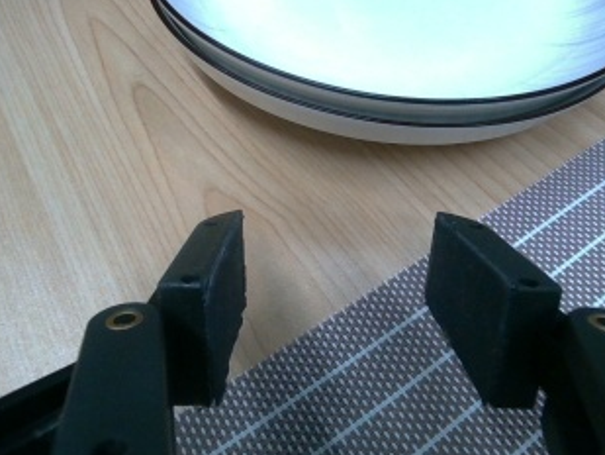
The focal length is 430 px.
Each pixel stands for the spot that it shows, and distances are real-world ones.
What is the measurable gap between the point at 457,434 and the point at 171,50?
0.168 metres

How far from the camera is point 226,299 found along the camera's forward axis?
79 mm

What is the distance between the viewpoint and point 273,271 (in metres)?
0.122

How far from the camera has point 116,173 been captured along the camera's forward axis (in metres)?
0.139

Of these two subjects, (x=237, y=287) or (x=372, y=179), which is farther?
(x=372, y=179)

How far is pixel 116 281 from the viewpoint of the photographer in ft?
0.392

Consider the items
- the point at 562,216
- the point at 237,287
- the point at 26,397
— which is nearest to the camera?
the point at 26,397

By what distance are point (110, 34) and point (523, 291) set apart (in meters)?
0.184

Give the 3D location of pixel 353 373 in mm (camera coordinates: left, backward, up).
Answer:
(-13, -108, -37)

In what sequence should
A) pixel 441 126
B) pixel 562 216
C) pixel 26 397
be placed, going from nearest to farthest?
1. pixel 26 397
2. pixel 441 126
3. pixel 562 216

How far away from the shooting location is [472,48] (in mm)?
162

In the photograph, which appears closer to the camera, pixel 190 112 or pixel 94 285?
pixel 94 285

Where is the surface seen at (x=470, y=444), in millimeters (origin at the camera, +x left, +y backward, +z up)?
(-40, -100, -51)

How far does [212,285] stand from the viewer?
0.232 feet

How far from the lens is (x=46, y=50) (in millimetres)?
171

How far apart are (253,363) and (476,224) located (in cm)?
6.3

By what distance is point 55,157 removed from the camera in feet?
0.466

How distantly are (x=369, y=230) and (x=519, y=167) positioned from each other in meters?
0.059

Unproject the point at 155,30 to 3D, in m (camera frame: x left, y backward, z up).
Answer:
(0.063, -0.180, 0.084)

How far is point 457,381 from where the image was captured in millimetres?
107

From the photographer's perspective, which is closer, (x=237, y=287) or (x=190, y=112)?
(x=237, y=287)

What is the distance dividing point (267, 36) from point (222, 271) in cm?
11.8

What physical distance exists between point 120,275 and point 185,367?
6.0cm
